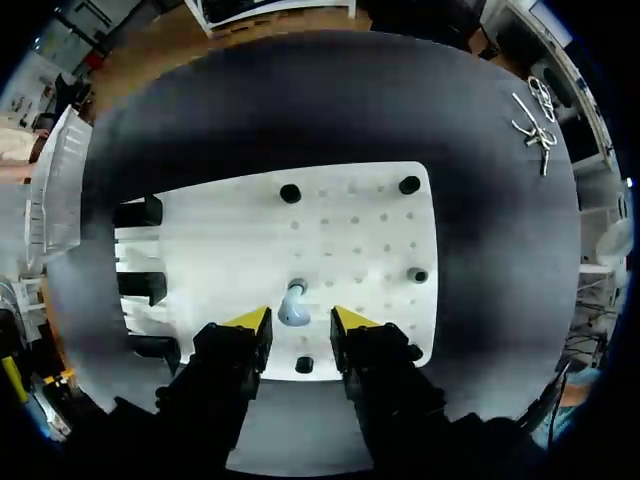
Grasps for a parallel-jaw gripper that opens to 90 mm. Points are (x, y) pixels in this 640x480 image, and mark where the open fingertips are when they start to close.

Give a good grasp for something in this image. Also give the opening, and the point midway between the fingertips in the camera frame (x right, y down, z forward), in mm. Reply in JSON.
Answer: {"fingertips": [[141, 276], [198, 299]], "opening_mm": 68, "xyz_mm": [-113, 44, 138]}

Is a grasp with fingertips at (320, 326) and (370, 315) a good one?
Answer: No

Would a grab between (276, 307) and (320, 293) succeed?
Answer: Yes

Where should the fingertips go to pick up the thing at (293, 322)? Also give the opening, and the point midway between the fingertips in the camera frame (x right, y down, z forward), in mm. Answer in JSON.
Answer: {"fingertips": [[271, 309], [323, 288]], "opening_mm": 37, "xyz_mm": [-7, 42, 129]}

